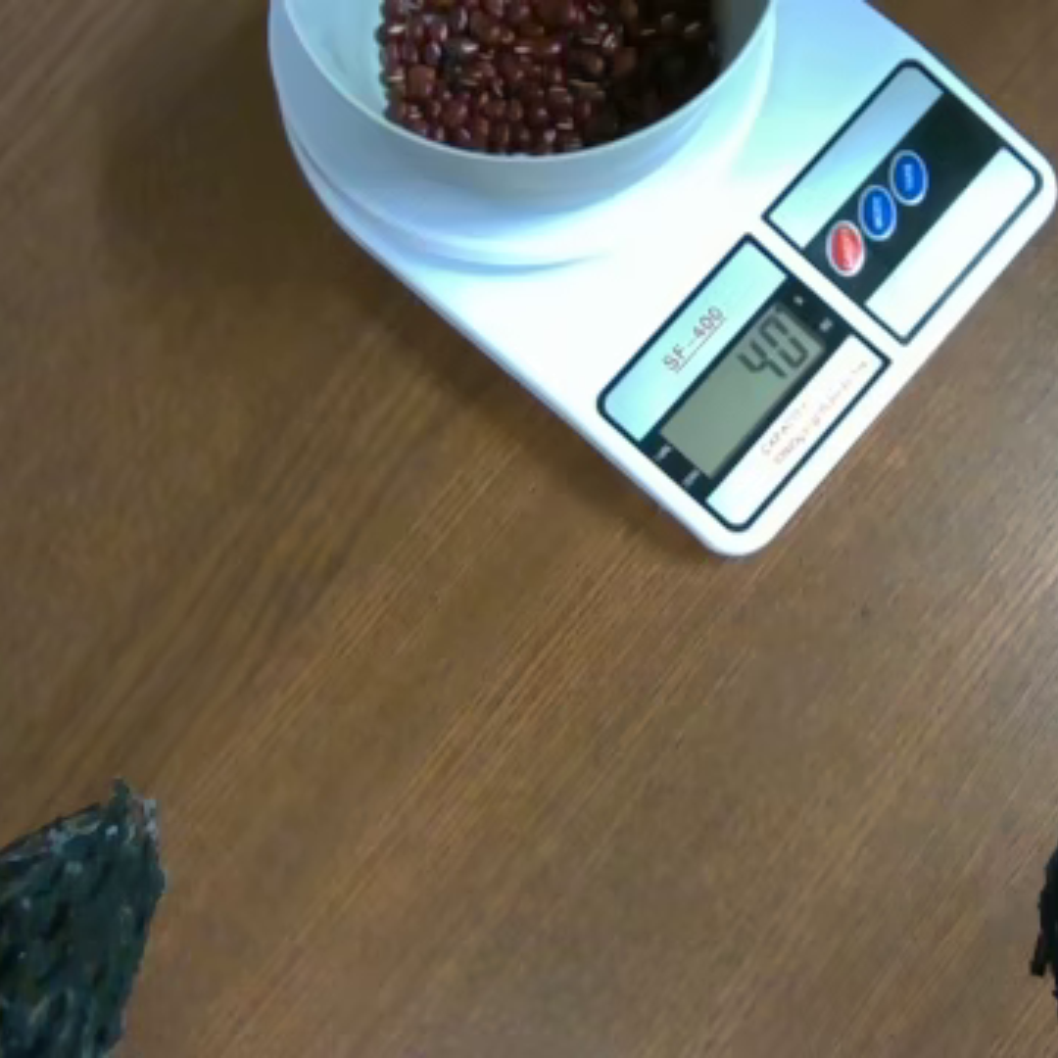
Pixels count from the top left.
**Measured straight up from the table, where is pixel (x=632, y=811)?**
0.0 in

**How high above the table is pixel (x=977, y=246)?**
0.6 in

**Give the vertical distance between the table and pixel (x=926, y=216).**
0.7 in

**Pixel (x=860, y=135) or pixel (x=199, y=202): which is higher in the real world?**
Pixel (x=860, y=135)

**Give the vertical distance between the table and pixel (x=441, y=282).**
1.0 in

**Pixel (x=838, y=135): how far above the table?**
0.9 in

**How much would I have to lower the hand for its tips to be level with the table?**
7.2 in

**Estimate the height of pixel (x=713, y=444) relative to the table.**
0.7 in

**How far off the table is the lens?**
11.1 in

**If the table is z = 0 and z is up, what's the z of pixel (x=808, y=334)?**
0.7 in

